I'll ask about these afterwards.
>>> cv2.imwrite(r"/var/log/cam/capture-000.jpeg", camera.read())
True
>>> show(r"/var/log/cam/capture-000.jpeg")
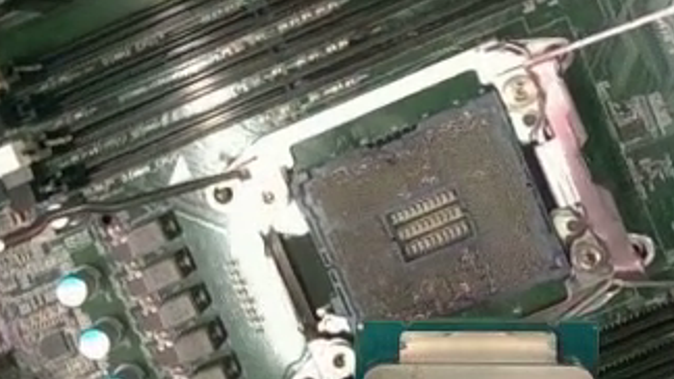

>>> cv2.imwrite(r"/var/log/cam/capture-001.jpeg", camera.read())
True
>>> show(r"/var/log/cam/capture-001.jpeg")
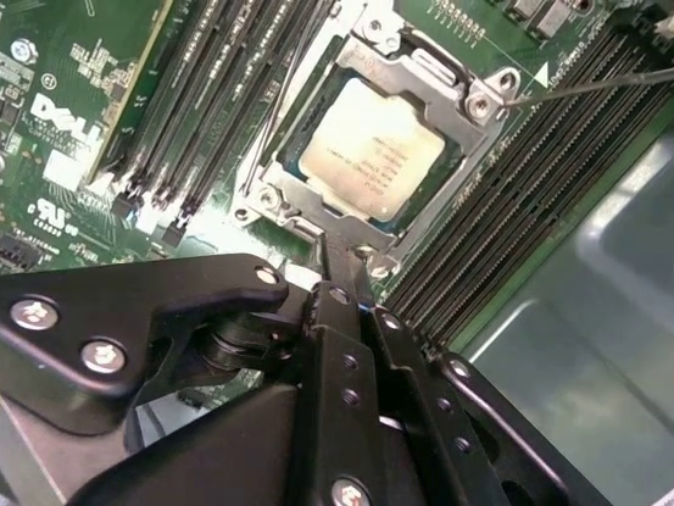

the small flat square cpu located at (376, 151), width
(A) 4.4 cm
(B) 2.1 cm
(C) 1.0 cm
(A) 4.4 cm
